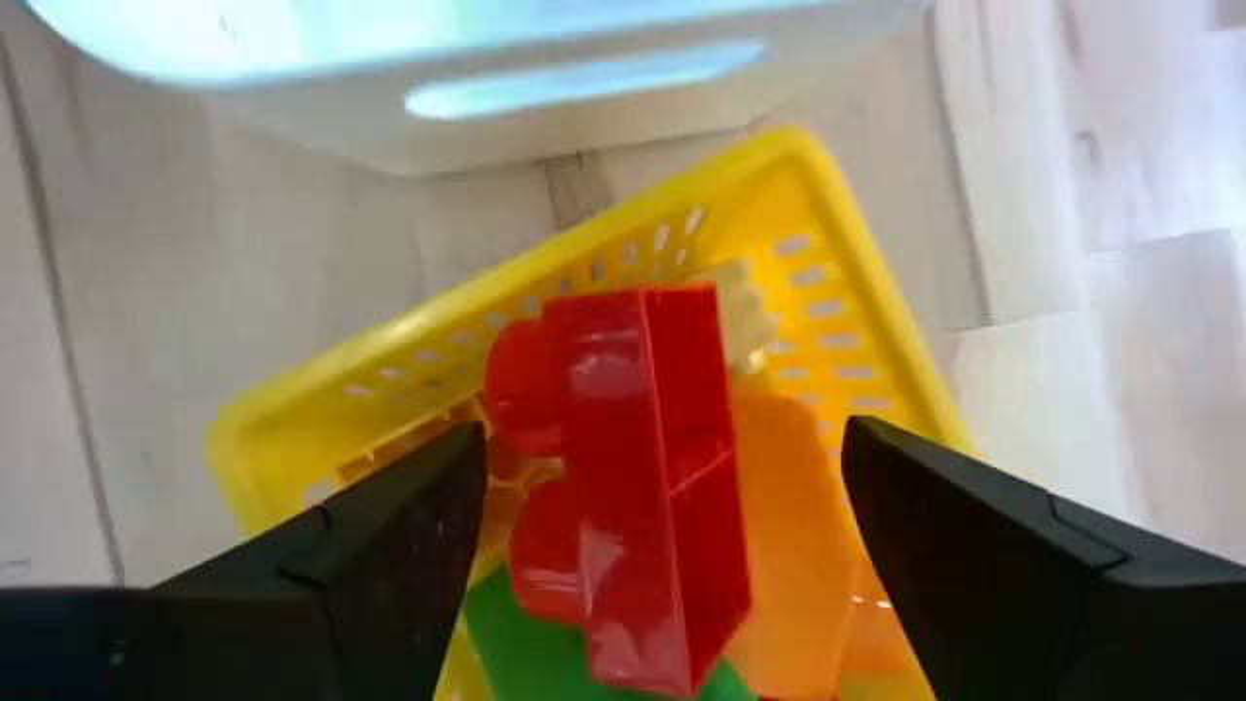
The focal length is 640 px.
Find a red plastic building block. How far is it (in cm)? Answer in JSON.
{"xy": [629, 563], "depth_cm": 9.6}
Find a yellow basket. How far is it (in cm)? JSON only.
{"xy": [760, 207], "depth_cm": 12.3}
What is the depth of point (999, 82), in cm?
17.0
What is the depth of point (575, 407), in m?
0.098
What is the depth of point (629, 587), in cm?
9.6
